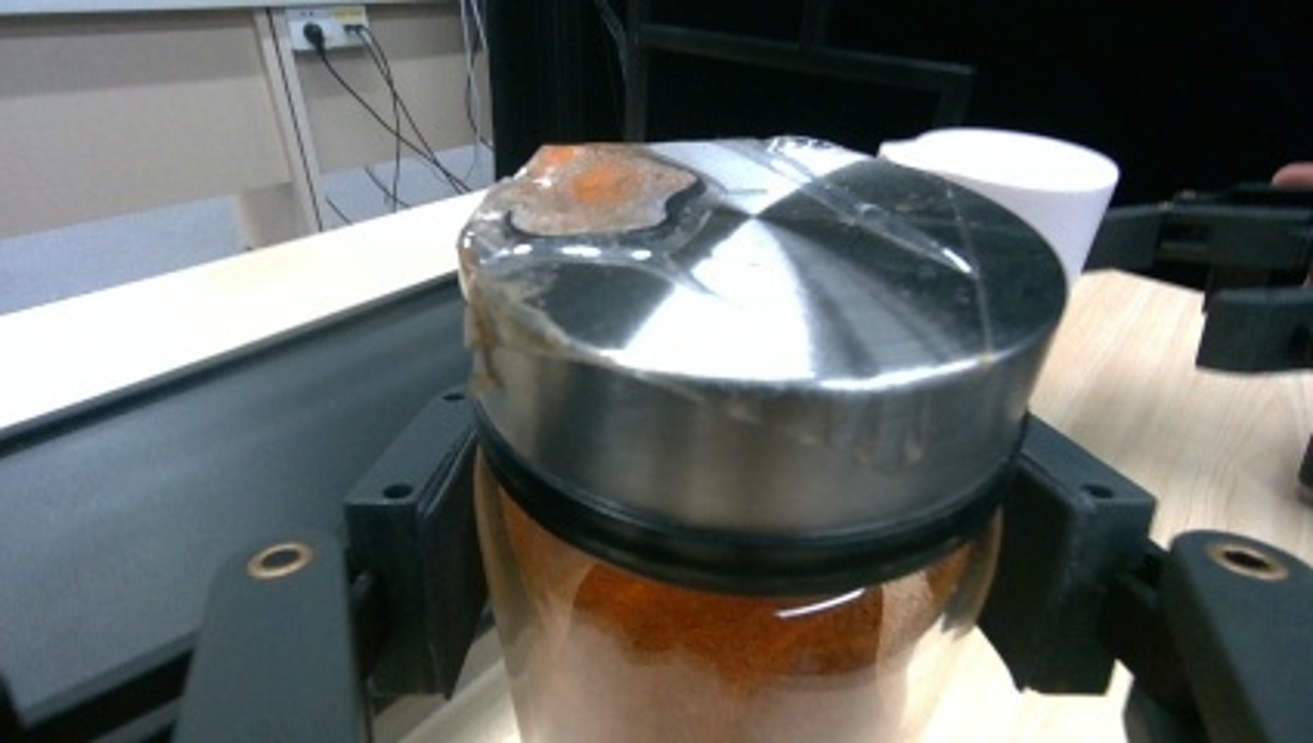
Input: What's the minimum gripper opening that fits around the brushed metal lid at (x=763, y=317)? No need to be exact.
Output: It's about 5 cm across.
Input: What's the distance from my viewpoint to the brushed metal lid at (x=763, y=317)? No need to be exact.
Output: Maybe 6 cm.
